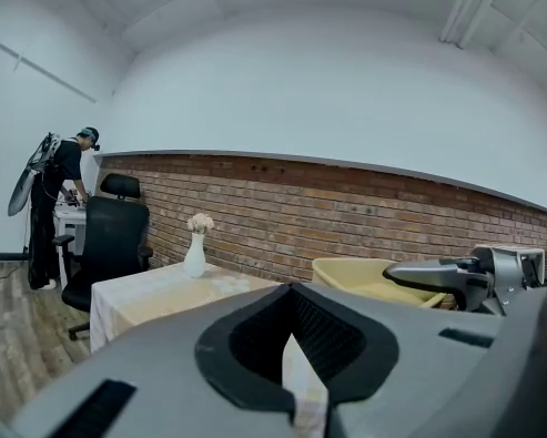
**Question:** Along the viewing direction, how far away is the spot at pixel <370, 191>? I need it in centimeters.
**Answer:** ~86.1 cm

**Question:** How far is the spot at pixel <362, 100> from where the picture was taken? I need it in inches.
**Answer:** ~28.5 in

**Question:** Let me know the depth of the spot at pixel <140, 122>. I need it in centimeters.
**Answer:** ~121.3 cm

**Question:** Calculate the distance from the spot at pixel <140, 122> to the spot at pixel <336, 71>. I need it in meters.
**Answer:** ~1.717 m

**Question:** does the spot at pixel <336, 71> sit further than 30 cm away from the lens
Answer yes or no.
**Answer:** yes

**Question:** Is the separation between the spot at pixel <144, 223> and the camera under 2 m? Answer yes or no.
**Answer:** yes

